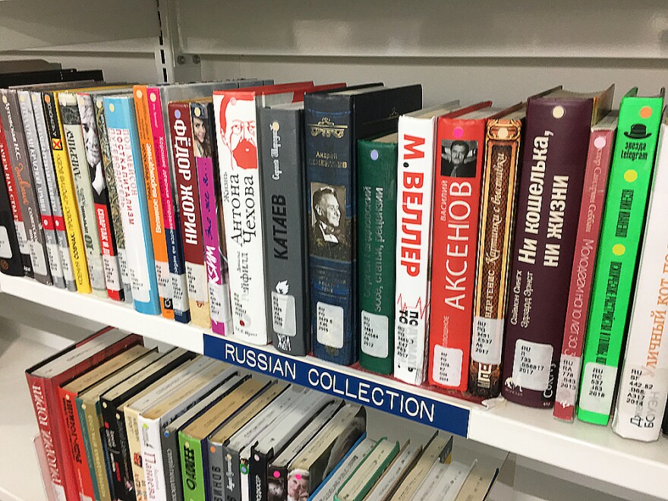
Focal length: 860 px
The depth of the green book @ x=376, y=250 is 66cm.
A ruler laid along the red book @ x=583, y=265 would read about 21cm.
In camera coordinates, the blue shelf label has a depth of 70cm.
The estimated depth of the white book @ x=414, y=240 from the camera is 64cm.
Tip to tip, the book @ x=546, y=241 measures about 22cm.
In the real scene, the white book @ x=414, y=240 and the red book @ x=583, y=265 are separated by 12cm, point to point.
The estimated depth of the red book @ x=583, y=265 from the camera is 59cm.
At its longest, the black book @ x=340, y=203 measures roughly 21cm.
